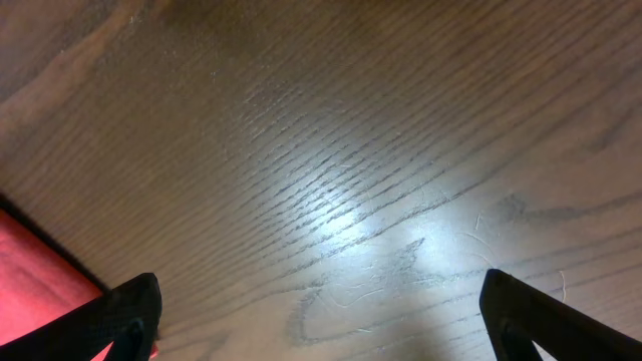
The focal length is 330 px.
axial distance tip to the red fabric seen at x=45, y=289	3.8 in
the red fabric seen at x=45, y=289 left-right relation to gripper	left
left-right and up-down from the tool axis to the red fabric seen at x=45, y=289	left 7.4 in, down 3.5 in
